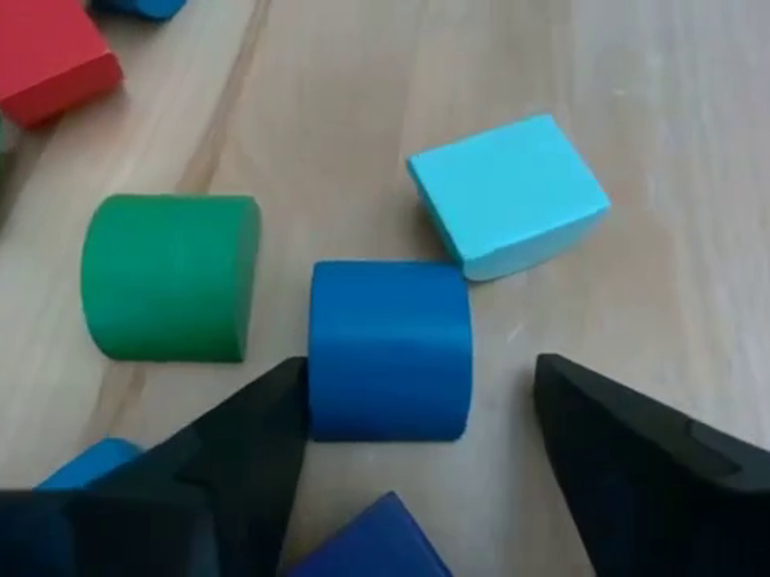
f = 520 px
Measured at the fingertips, my distance to the light-blue cube is 44 mm.
To bring the fingertips to the green round-topped block located at (167, 297), the gripper must move 50 mm left, 19 mm up and 2 mm back.
The alignment correction needed for the blue round-topped block located at (390, 348) in the gripper's own frame is 6 mm left and 14 mm up.
The blue round-topped block located at (390, 348) is at a depth of 92 mm.
